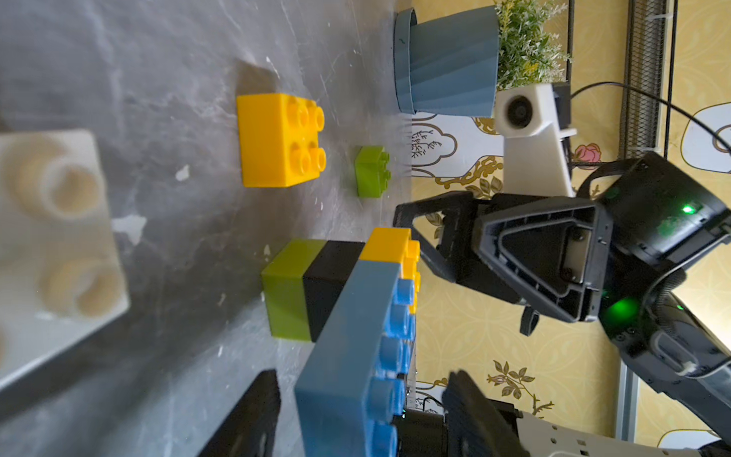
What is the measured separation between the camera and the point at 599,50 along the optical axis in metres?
0.58

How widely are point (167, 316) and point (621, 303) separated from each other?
0.29 m

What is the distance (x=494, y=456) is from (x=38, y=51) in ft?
0.37

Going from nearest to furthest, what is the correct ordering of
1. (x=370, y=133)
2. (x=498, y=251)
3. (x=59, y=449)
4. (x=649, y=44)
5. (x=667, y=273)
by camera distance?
1. (x=59, y=449)
2. (x=498, y=251)
3. (x=667, y=273)
4. (x=370, y=133)
5. (x=649, y=44)

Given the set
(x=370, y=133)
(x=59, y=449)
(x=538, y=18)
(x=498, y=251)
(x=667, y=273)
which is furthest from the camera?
(x=538, y=18)

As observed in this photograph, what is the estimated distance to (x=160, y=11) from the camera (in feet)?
0.28

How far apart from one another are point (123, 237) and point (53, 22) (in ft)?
0.15

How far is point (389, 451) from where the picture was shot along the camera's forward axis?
0.10 meters

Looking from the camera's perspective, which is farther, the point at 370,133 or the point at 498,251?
the point at 370,133

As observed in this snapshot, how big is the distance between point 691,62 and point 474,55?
41.0cm

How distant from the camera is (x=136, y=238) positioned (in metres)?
0.08

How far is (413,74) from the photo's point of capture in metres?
0.43

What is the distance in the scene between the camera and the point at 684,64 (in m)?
0.53

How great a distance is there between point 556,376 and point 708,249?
57.3 cm

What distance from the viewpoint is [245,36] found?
12.2 cm

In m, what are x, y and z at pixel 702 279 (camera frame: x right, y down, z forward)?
(0.569, 0.079, 0.591)

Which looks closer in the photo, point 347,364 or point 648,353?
point 347,364

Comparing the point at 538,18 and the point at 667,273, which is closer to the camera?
the point at 667,273

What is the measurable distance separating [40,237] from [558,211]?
219 millimetres

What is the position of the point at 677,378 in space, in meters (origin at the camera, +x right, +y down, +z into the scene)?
(0.220, 0.098, 0.252)

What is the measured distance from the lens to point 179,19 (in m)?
0.09

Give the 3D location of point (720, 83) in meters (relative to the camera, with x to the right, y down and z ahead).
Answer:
(0.556, -0.214, 0.524)

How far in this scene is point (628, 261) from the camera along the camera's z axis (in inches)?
9.72
